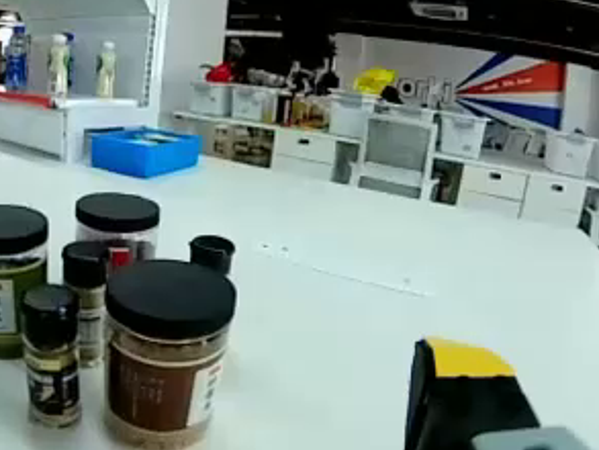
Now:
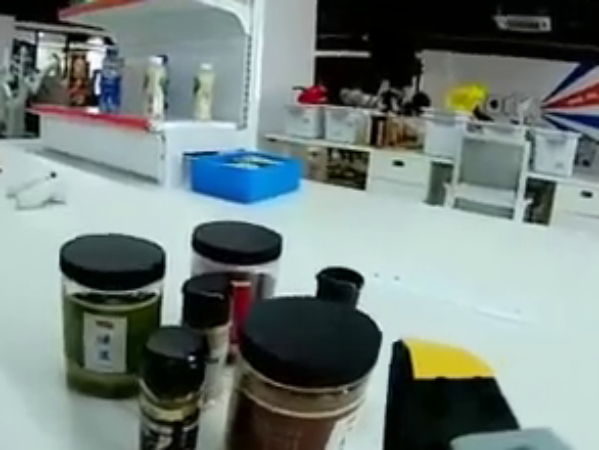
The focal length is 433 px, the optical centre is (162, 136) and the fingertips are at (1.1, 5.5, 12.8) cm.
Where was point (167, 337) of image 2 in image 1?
[42, 293]
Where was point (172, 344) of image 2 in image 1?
[46, 299]
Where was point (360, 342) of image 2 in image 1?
[215, 298]
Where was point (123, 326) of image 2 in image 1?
[10, 287]
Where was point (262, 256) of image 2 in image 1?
[140, 224]
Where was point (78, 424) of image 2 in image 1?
out of view
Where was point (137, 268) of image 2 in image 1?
[23, 235]
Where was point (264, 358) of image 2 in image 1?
[125, 311]
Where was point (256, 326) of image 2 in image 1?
[120, 283]
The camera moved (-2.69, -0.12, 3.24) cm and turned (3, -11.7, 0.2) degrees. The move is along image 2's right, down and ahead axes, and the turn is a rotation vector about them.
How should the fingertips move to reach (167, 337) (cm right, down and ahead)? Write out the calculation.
Same point in image 1: (42, 293)
Lens distortion: too large to triangulate
Depth ~ 22.9 cm
Right of the camera ~ 0.3 cm
Down from the camera ~ 11.5 cm
Offset = (right, down, depth) - fingertips = (0.3, 11.5, 22.9) - (1.1, 5.5, 12.8) = (-0.8, 6.0, 10.1) cm
Between the fingers? no
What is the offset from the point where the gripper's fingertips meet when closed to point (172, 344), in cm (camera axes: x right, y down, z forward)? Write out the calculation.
Same point in image 1: (46, 299)
Lens distortion: too large to triangulate
Depth ~ 22.2 cm
Right of the camera ~ 0.5 cm
Down from the camera ~ 11.6 cm
Offset = (right, down, depth) - fingertips = (0.5, 11.6, 22.2) - (1.1, 5.5, 12.8) = (-0.6, 6.1, 9.4) cm
Between the fingers? no
